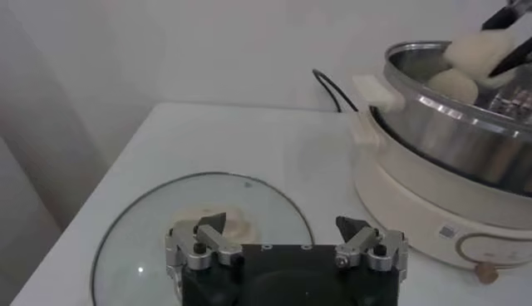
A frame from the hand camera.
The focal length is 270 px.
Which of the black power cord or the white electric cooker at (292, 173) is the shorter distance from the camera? the white electric cooker
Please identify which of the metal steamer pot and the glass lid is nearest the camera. the metal steamer pot
